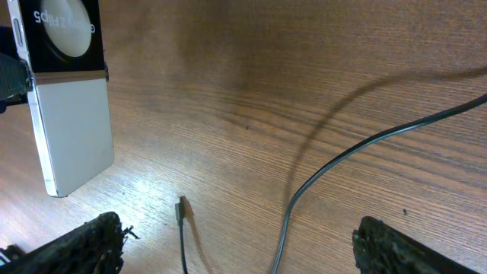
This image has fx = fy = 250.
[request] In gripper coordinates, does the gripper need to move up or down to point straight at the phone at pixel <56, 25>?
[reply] up
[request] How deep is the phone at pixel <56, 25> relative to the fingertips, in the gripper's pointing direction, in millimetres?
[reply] roughly 96 millimetres
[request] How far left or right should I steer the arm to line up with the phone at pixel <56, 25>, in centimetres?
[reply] left by 11.7 centimetres
